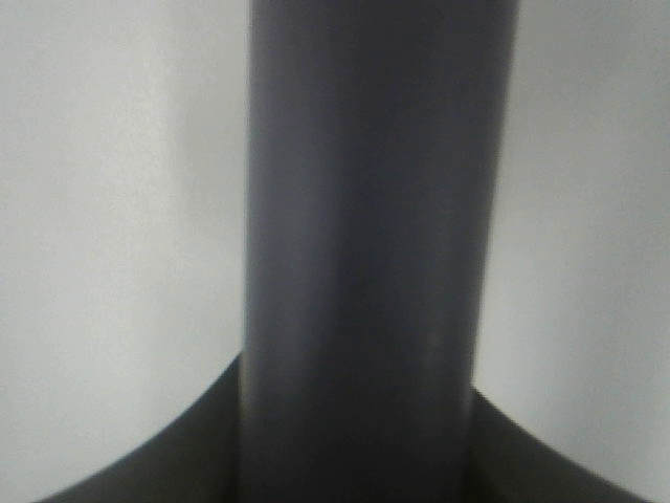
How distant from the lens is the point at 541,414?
0.663 ft

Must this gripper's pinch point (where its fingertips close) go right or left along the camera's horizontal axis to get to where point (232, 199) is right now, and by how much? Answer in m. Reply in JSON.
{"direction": "left", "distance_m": 0.032}

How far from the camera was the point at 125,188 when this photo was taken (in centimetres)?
16.0

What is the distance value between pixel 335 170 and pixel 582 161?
0.411 feet

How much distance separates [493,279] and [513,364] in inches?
1.46

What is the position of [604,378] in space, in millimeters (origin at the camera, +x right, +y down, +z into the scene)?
(100, 54, 196)

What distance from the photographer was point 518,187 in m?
0.164

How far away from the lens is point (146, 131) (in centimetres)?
15.4

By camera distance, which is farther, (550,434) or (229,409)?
(550,434)

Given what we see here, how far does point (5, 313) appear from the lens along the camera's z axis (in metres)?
0.176

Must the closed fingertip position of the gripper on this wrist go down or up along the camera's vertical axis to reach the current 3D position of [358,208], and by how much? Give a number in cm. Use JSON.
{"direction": "up", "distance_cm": 3.4}

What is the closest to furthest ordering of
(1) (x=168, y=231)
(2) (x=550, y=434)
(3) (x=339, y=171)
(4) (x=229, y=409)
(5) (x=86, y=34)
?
(3) (x=339, y=171) → (4) (x=229, y=409) → (5) (x=86, y=34) → (1) (x=168, y=231) → (2) (x=550, y=434)

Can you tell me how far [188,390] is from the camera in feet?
0.629

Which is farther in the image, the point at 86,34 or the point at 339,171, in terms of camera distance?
the point at 86,34

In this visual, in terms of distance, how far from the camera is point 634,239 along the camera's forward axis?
0.568 feet

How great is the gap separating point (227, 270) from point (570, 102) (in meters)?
0.117

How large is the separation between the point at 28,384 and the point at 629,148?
0.215 metres

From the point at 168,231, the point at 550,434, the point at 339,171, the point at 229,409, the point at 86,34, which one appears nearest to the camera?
the point at 339,171

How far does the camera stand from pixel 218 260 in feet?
0.562

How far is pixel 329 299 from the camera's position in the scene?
6.5cm

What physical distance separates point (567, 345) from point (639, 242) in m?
0.043

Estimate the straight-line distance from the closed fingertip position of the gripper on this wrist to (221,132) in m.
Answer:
0.077

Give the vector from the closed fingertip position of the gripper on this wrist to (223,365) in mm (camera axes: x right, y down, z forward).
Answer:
(-40, 16, 68)

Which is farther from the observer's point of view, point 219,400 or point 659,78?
point 659,78

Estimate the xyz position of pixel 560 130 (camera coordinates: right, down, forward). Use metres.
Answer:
(0.067, -0.031, 0.158)

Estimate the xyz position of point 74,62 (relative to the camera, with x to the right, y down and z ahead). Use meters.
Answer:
(-0.071, -0.047, 0.145)

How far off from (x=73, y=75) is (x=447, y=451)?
13.6cm
